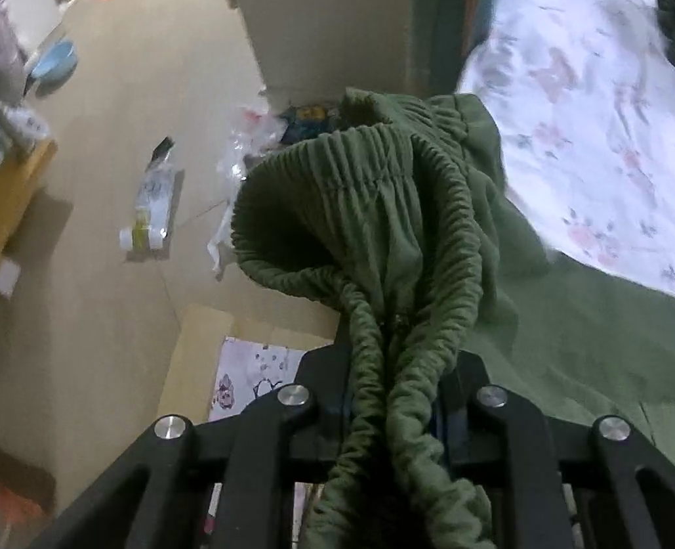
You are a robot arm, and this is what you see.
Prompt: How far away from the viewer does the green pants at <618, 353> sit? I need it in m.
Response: Close to 0.206 m.

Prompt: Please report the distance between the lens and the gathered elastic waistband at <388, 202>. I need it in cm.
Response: It's 10.3 cm away.

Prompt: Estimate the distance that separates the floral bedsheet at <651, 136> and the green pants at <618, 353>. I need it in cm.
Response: Somewhere around 25.7 cm.

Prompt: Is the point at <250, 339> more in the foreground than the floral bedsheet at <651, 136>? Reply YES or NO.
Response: NO

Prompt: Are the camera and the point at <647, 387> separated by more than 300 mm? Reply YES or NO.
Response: NO

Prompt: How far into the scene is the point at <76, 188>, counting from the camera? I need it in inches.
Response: Depth: 39.5 in.

